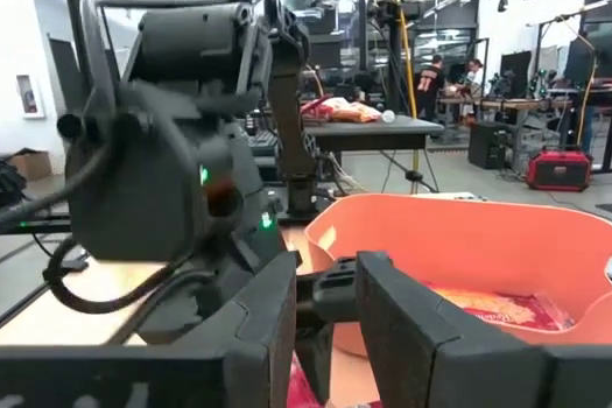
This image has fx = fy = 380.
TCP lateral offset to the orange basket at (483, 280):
21.9 cm to the right
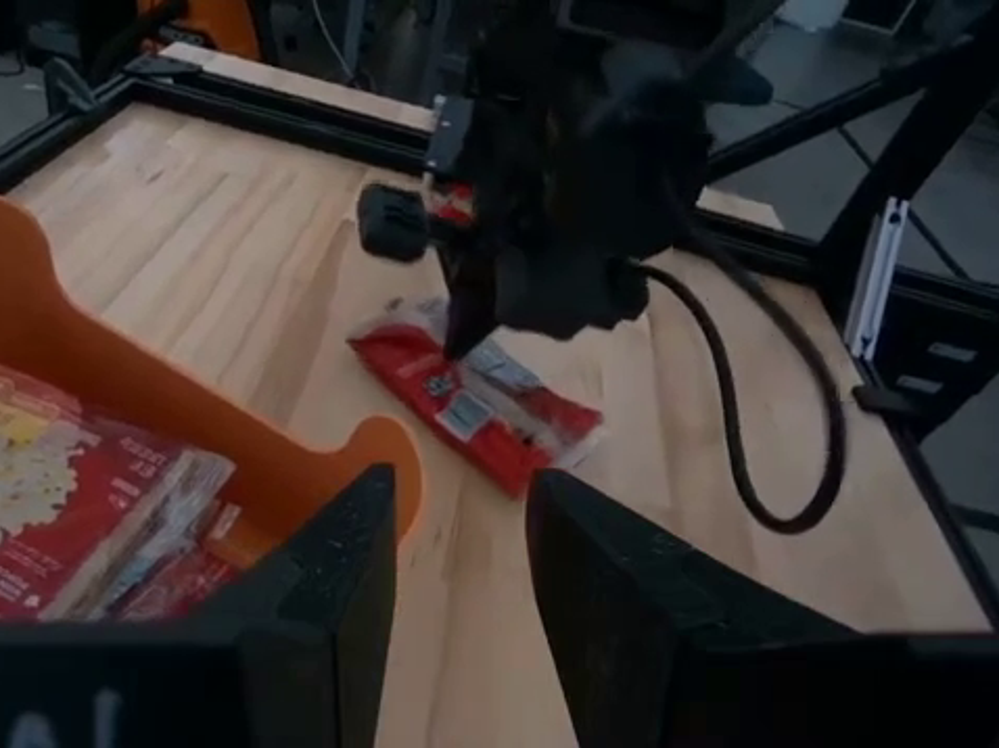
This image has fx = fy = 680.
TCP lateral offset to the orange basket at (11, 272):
20.6 cm to the left
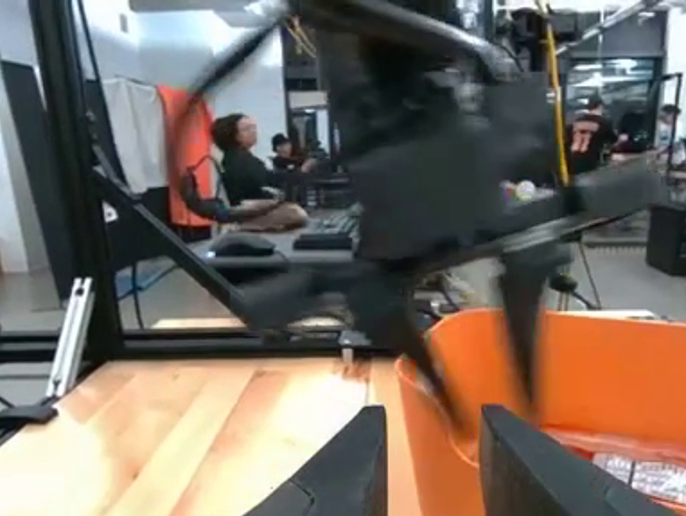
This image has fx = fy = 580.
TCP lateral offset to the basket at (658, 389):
20.4 cm to the right
